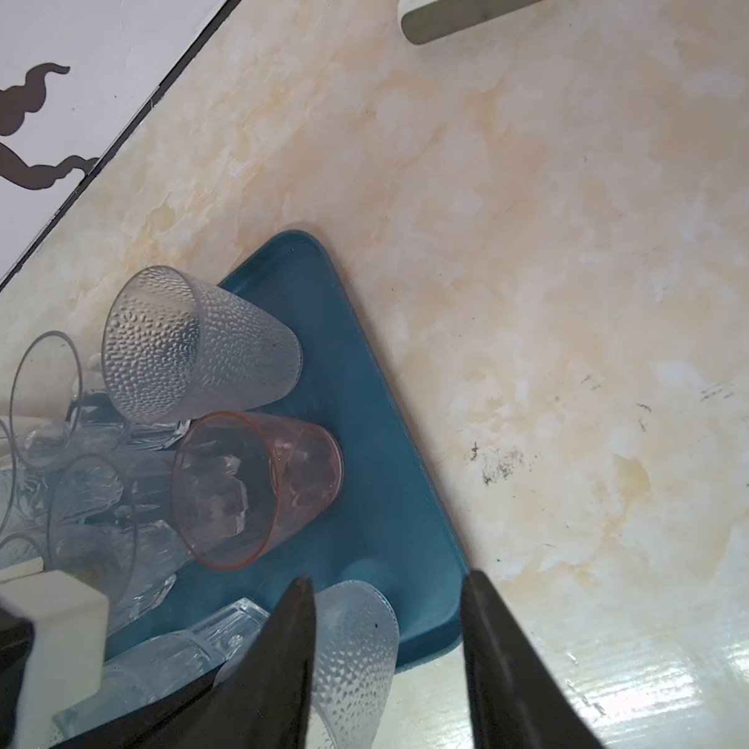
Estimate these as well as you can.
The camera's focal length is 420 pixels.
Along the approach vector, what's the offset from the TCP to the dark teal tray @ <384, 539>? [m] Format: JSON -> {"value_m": 0.126}
